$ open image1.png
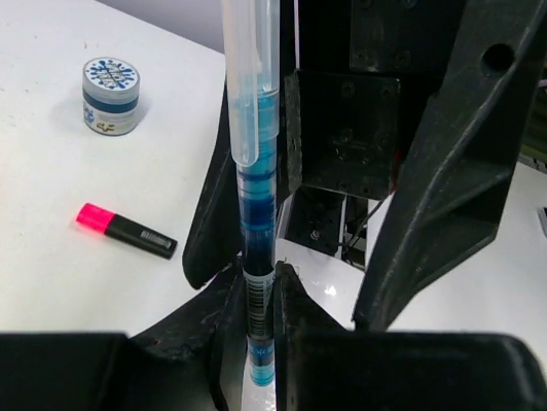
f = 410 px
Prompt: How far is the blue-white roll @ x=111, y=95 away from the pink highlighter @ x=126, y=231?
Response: Approximately 16.3 cm.

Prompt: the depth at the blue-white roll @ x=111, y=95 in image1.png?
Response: Somewhere near 47.1 cm.

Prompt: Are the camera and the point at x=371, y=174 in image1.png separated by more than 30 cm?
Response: No

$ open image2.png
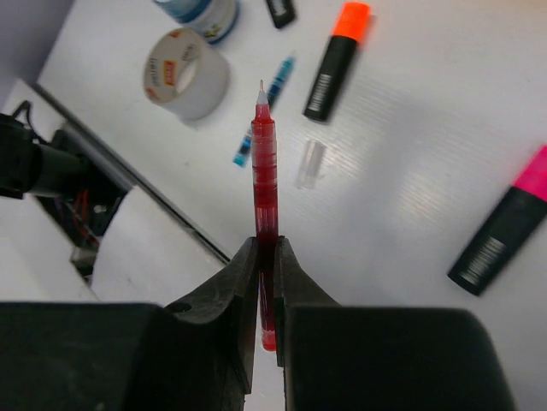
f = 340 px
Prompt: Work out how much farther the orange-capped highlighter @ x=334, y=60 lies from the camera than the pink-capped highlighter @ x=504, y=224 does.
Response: My estimate is 7.6 cm.

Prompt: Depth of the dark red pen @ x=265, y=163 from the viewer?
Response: It's about 12.8 cm away.

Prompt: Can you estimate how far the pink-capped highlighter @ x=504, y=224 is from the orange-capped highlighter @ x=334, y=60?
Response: roughly 18.3 cm

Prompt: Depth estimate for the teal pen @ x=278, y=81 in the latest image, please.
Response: Maybe 32.5 cm.

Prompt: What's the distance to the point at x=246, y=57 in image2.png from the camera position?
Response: Around 35.5 cm.

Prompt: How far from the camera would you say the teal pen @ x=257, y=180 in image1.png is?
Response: I'd say 10.1 cm.

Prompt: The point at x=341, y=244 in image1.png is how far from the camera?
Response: Looks like 52.6 cm.

